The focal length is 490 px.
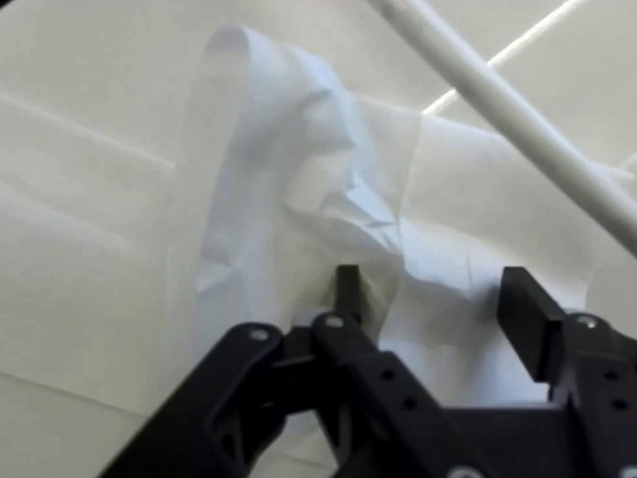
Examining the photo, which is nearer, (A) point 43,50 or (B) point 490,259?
(A) point 43,50

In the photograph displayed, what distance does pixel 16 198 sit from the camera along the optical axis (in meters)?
0.153

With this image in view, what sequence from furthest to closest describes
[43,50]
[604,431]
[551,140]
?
[551,140]
[43,50]
[604,431]

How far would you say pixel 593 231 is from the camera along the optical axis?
7.06 inches

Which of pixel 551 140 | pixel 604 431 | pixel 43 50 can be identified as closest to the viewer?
pixel 604 431

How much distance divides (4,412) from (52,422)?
0.015 meters

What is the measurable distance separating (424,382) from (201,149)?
0.359 ft

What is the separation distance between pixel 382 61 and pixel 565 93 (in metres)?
0.071

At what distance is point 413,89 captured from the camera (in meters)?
0.166

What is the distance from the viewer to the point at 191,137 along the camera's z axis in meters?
0.157

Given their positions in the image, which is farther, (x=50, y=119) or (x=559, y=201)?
(x=559, y=201)

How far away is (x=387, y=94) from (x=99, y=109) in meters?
0.092

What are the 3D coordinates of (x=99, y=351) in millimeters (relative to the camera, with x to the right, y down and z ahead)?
(-71, 37, 162)

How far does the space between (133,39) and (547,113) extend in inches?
5.62

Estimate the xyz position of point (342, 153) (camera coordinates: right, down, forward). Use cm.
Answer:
(0.8, -2.8, 16.0)

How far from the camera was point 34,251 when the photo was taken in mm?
155

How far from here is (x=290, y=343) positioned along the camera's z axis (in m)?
0.123

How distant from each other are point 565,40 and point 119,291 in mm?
178

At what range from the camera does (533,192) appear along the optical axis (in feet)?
0.561

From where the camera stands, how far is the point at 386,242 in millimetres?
161

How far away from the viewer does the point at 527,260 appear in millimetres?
173

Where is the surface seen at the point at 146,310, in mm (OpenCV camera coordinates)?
(-56, 23, 162)

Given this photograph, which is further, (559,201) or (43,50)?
(559,201)
